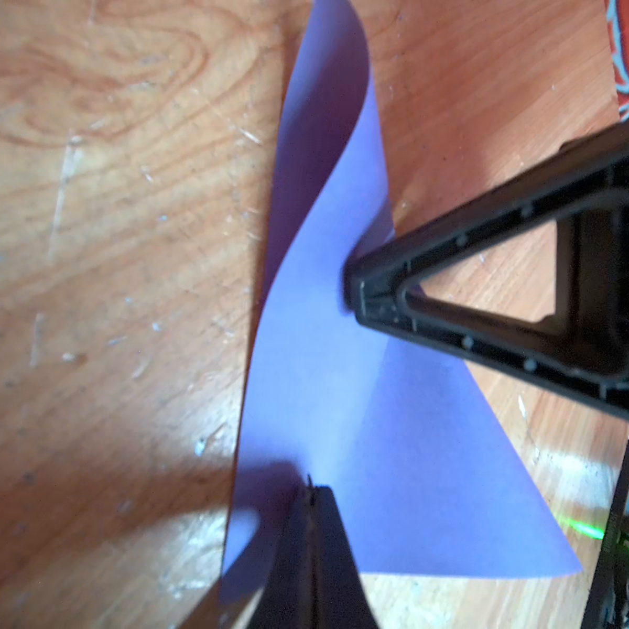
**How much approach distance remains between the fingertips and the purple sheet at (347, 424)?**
1.7 centimeters

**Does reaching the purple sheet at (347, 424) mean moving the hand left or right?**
right

